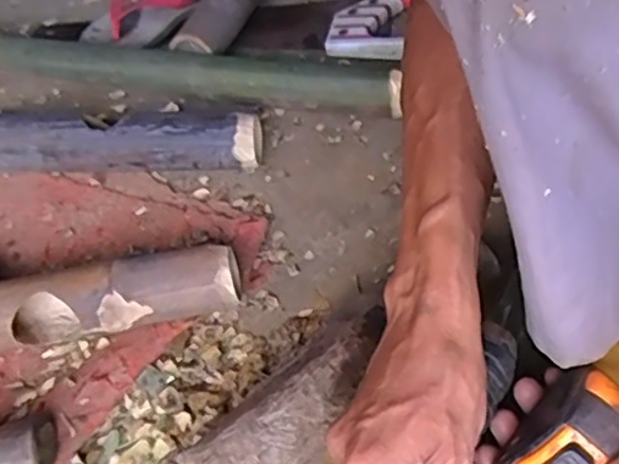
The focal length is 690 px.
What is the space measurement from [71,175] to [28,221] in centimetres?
6.0

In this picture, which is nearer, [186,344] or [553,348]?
[553,348]

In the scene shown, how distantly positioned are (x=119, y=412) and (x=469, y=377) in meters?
0.290

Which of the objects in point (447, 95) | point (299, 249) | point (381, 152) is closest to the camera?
point (447, 95)

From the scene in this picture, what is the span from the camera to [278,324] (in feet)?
1.827

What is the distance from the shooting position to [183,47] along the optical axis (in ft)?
2.484

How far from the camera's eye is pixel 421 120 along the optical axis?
0.374 metres

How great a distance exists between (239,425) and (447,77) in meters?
0.239

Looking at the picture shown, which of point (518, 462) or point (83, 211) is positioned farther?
point (83, 211)

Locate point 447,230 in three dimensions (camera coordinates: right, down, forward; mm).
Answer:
(69, -1, 341)

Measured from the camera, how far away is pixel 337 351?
0.456 metres

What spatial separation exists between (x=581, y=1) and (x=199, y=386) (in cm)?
41.4

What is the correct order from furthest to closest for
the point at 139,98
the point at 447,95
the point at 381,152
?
1. the point at 139,98
2. the point at 381,152
3. the point at 447,95

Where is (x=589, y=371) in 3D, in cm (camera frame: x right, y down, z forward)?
(14.1, 7.0, 34.3)

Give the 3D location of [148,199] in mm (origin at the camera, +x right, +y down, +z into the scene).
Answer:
(-148, -30, 652)

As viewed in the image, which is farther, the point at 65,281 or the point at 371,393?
the point at 65,281

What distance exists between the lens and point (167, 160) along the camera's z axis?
64.6cm

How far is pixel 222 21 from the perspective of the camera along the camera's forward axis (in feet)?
2.456

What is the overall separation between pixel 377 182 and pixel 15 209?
332mm

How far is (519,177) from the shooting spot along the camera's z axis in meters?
0.242

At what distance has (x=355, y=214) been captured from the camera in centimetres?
62.4

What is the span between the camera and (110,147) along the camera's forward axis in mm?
643

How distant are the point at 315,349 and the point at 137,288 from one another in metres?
0.147
